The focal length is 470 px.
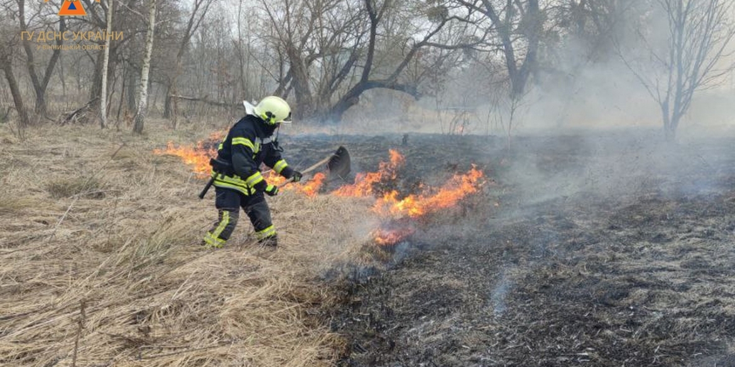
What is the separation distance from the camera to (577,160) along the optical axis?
8570 millimetres

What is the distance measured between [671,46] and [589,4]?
9.62m

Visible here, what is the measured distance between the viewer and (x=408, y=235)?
535 centimetres

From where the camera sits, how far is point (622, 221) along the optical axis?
512 centimetres

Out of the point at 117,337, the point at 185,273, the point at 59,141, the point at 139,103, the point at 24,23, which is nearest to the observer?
the point at 117,337

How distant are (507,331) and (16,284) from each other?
3542mm

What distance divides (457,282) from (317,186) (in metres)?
4.29

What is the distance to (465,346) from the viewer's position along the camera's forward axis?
305cm

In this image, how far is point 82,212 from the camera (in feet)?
18.0

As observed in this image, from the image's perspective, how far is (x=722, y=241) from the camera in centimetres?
418

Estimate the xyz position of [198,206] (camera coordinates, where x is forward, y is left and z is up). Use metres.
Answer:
(6.27, 2.27, -0.30)

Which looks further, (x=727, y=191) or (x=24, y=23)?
(x=24, y=23)

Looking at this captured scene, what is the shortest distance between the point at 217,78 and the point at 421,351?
19.3 metres

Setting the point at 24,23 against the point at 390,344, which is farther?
the point at 24,23

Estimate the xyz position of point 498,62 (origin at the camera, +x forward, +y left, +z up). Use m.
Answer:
(19.52, -5.46, 5.05)

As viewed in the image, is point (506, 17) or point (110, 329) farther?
point (506, 17)

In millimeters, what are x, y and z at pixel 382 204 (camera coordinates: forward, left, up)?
(6973, -229, -309)

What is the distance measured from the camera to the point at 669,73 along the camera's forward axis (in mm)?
8867

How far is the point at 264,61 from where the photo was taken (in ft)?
77.1

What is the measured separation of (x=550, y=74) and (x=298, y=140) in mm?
11406

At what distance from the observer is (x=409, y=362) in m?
2.99

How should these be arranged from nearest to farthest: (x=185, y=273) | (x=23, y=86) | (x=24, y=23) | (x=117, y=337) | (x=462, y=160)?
(x=117, y=337) → (x=185, y=273) → (x=462, y=160) → (x=24, y=23) → (x=23, y=86)

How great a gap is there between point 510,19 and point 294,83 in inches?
344
